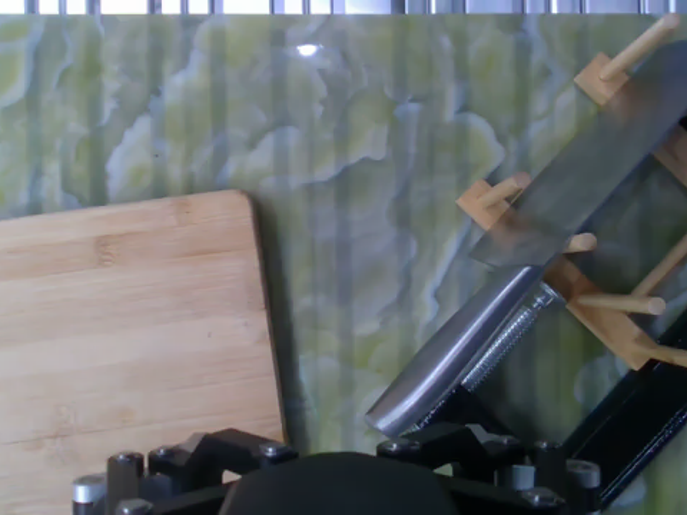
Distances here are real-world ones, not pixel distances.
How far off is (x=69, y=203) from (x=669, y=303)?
0.389m

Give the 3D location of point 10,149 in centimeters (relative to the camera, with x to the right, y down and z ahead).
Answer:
(-21.0, -6.8, 41.2)

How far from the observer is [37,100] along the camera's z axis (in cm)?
41.2

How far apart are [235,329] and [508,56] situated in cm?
24.6

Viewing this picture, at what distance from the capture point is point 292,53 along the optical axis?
1.357 feet

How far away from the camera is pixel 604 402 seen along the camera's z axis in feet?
1.347

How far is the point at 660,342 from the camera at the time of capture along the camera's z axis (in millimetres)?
408

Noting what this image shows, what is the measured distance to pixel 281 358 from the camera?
1.362ft

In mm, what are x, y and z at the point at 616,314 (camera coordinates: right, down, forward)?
(167, 35, 396)

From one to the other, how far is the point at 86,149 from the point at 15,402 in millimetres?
161

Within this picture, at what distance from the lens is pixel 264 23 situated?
0.414m

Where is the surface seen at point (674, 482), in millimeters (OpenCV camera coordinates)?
(213, 145, 417)

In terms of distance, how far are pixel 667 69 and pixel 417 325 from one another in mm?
213

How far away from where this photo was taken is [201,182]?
1.357 feet

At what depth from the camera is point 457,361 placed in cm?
32.2

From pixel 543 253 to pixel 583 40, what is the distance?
173 mm

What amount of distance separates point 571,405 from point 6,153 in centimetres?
39.4

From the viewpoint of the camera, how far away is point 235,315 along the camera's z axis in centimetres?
39.8
